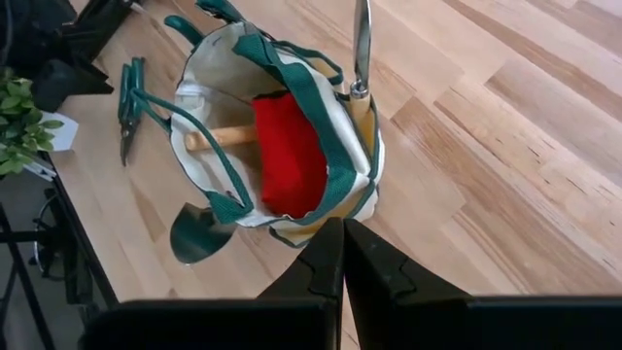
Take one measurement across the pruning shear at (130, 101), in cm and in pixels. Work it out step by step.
True size ≈ 16.6 cm
Edges: (126, 164), (133, 59)
Apparent size = √((133 - 126)² + (164 - 59)²) = 105 px
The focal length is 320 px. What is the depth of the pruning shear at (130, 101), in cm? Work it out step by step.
Distance = focal length · true size / apparent size = 320 · 16.6 / 105 = 50.6 cm
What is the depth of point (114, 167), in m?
0.493
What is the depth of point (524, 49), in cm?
30.8
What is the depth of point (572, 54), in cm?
29.3
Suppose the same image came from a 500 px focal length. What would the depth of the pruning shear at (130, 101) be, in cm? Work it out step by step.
Distance = focal length · true size / apparent size = 500 · 16.6 / 105 = 79.0 cm
